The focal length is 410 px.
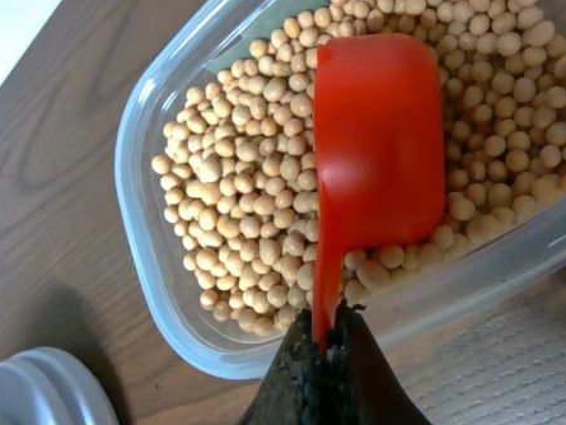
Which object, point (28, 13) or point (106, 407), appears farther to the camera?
point (28, 13)

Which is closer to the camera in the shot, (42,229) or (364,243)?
(364,243)

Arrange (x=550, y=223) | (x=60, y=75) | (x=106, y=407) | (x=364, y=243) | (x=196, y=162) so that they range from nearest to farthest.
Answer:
(x=550, y=223) → (x=364, y=243) → (x=196, y=162) → (x=106, y=407) → (x=60, y=75)

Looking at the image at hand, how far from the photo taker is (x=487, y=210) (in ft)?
0.382

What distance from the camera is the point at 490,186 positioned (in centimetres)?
11.8

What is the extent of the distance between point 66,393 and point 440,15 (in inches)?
10.78

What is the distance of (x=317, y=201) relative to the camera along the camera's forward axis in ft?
0.419

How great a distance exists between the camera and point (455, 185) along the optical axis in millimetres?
122

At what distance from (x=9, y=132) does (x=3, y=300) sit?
0.144 m

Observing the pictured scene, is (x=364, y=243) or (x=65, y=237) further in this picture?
(x=65, y=237)

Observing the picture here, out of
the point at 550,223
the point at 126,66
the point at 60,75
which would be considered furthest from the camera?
the point at 60,75

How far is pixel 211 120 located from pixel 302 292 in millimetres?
69

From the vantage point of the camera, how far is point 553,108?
10.9 cm

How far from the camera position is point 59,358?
0.275 metres

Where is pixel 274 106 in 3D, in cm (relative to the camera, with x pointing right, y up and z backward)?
(-0.3, 3.6, -14.0)

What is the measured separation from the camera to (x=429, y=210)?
10.8cm

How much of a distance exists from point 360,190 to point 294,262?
0.037 metres

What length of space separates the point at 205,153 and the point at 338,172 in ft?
0.198

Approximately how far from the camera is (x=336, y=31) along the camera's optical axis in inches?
5.34

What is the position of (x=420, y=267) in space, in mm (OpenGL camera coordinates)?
(39, -16, -113)

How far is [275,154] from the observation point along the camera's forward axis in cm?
13.8

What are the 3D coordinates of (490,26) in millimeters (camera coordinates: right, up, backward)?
(63, 57, -119)

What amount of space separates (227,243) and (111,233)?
172 mm
